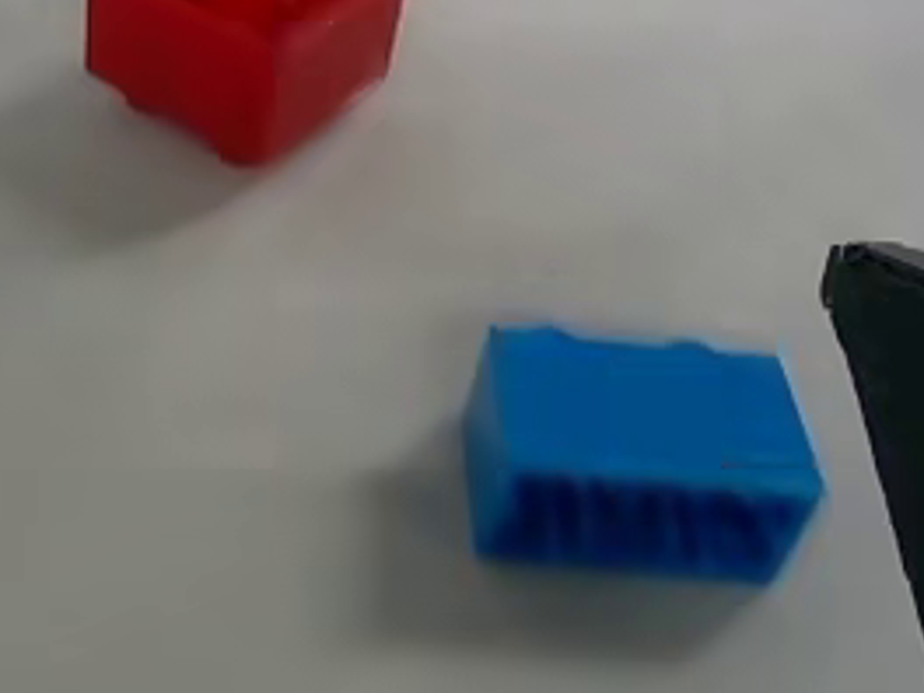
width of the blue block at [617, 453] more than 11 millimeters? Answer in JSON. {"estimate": true}
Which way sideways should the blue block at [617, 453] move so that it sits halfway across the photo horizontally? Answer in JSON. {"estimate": "left"}
